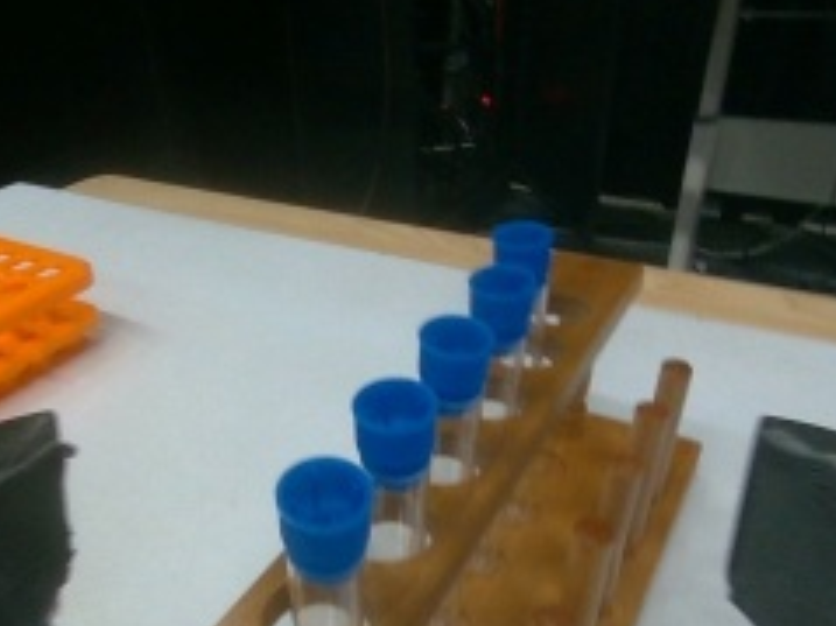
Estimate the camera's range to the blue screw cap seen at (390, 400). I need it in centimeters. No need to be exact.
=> 15 cm
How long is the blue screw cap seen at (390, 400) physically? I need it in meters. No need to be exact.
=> 0.02 m
